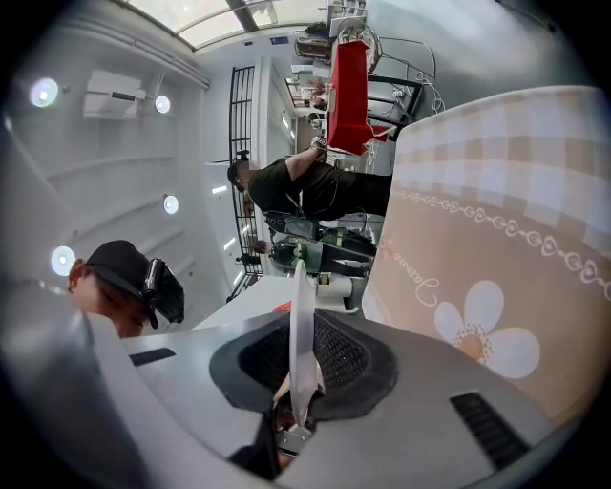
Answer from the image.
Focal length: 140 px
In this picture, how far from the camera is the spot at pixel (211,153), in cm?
Around 410.3 centimeters.

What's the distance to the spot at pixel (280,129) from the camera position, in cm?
Around 447.8 centimeters.

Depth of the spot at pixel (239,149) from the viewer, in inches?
Around 154.5 inches.

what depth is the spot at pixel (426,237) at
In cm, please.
Around 23.2 centimeters.

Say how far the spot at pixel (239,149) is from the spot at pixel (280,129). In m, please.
Around 1.747 meters.

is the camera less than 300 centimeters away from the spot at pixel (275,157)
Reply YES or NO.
NO.

